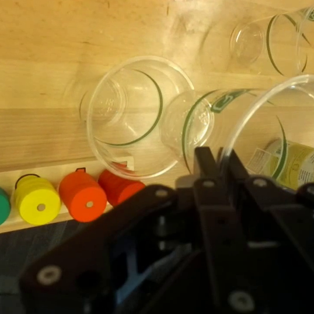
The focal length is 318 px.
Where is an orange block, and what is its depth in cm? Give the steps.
Position in the image: (83, 198)
Opposite edges: (66, 206), (100, 185)
Size in pixels = √((100 − 66)² + (206 − 185)²) = 40 px
Real size ≈ 3.5 cm
Distance = focal length × real size / size in pixels = 318 × 3.5 / 40 = 27.8 cm
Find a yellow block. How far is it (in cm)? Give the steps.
Position in the image: (37, 202)
Opposite edges: (23, 176), (49, 222)
Size in pixels = √((49 − 23)² + (222 − 176)²) = 53 px
Real size ≈ 5.0 cm
Distance = focal length × real size / size in pixels = 318 × 5.0 / 53 = 30.0 cm
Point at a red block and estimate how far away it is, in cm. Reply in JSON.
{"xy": [118, 187], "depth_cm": 31.0}
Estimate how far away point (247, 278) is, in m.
0.075
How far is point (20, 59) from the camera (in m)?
0.281
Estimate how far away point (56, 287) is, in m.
0.078
